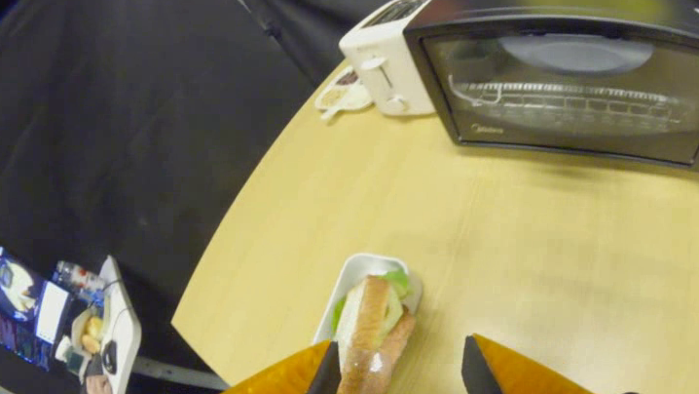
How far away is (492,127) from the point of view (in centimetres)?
29.7

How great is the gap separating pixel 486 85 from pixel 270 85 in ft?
2.810

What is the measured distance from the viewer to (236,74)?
883 millimetres

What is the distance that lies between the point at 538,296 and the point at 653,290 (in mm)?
112

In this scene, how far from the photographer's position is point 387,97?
438mm

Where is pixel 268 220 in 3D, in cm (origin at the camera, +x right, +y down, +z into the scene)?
(-12.7, 4.0, 48.4)

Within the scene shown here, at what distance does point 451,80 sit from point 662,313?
1.004ft

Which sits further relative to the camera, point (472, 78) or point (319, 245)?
point (319, 245)

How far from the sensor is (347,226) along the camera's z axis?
39.1 cm

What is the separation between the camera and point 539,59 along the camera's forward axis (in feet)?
0.568

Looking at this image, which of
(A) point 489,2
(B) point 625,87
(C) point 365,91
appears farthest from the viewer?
(C) point 365,91

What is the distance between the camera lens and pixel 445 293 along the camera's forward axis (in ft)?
0.887

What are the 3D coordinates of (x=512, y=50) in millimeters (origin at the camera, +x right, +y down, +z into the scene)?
(113, -129, 191)

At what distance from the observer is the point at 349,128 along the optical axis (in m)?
0.547

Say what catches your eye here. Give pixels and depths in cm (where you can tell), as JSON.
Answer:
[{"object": "sandwich", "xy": [372, 347]}, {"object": "little white tray", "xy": [364, 265], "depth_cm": 29.9}, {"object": "worktop", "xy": [595, 274], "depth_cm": 20.6}]

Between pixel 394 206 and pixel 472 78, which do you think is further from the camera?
pixel 394 206

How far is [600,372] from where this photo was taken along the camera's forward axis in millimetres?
149

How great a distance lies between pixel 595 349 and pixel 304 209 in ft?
1.325
